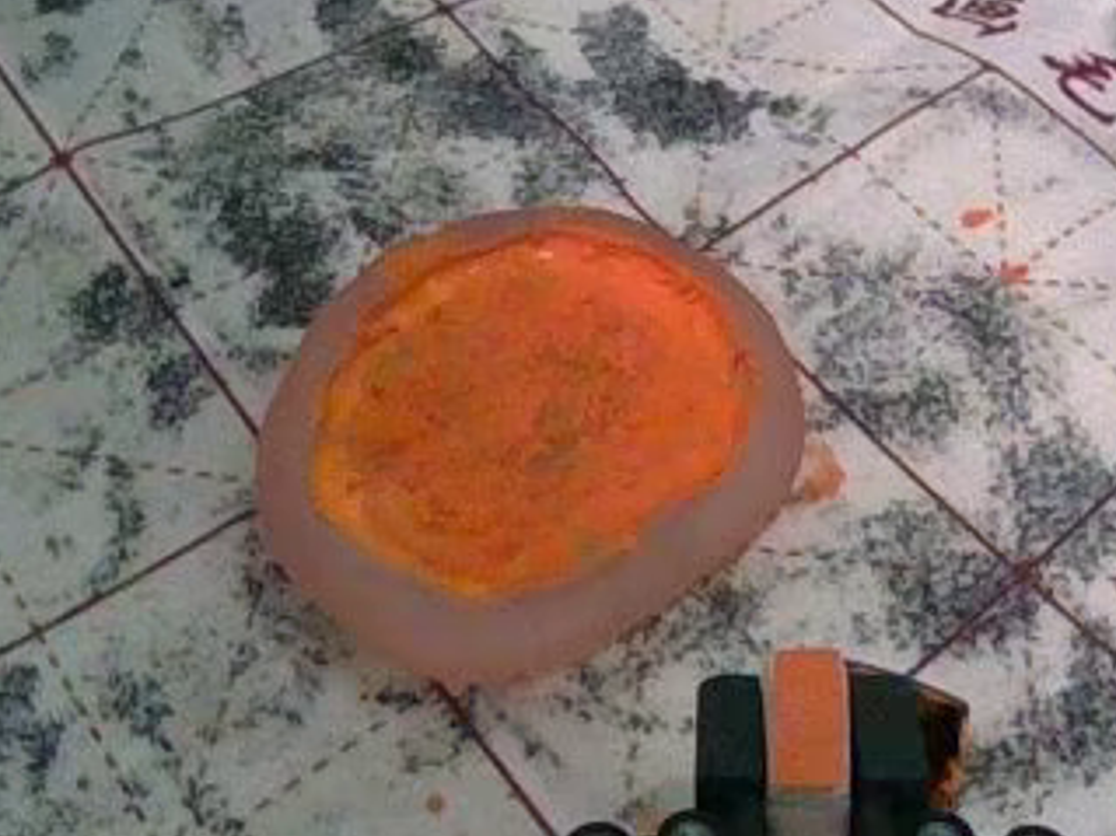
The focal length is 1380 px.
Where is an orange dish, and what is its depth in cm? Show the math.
Position in the image: (533, 424)
Opposite edges: (303, 581), (736, 285)
Size in pixels = sqrt((736 - 303)^2 + (581 - 285)^2) = 525 px
True size: about 10.0 cm
Distance = focal length * true size / size in pixels = 1380 * 10.0 / 525 = 26.3 cm
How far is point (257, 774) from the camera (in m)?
0.229
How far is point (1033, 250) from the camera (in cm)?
31.4
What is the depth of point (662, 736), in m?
0.241
